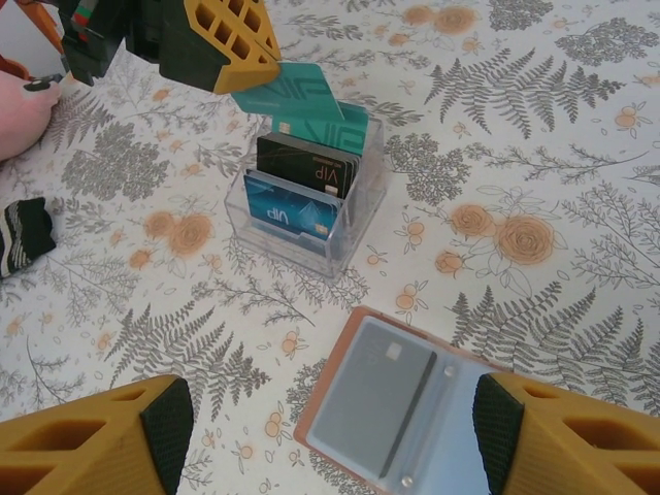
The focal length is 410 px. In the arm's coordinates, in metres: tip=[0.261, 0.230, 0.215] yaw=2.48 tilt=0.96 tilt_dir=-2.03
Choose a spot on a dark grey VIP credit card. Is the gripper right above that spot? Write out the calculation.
Dark grey VIP credit card: at (363, 418)
Spot straight below the gripper: (418, 431)
Offset right in the image ≈ -0.035 m
Offset up in the image ≈ 0.008 m
Image right, in the arm's axes = (cos(yaw), sin(yaw)) = (cos(2.48), sin(2.48)) = (-0.789, 0.614)
Image up, in the arm's axes = (-sin(yaw), cos(yaw)) = (-0.614, -0.789)
Move = offset right × image right + offset up × image up = -0.035 × (-0.789, 0.614) + 0.008 × (-0.614, -0.789) = (0.023, -0.028) m
Goal = tip + move = (0.261, 0.230) + (0.023, -0.028) = (0.284, 0.202) m
Distance to move = √(0.023² + (-0.028)²) = 0.036 m
Lined up (within 0.02 m)? 0.036 ≥ 0.02, so no
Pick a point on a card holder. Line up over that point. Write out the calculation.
Card holder: at (326, 257)
Spot straight below the gripper: (418, 431)
Offset right in the image ≈ -0.054 m
Offset up in the image ≈ 0.119 m
Image right, in the arm's axes = (cos(yaw), sin(yaw)) = (cos(2.48), sin(2.48)) = (-0.789, 0.614)
Image up, in the arm's axes = (-sin(yaw), cos(yaw)) = (-0.614, -0.789)
Move = offset right × image right + offset up × image up = -0.054 × (-0.789, 0.614) + 0.119 × (-0.614, -0.789) = (-0.030, -0.127) m
Goal = tip + move = (0.261, 0.230) + (-0.030, -0.127) = (0.231, 0.103) m
Distance to move = √((-0.030)² + (-0.127)²) = 0.130 m
Lined up to begin with (within 0.02 m)? 0.130 ≥ 0.02, so no
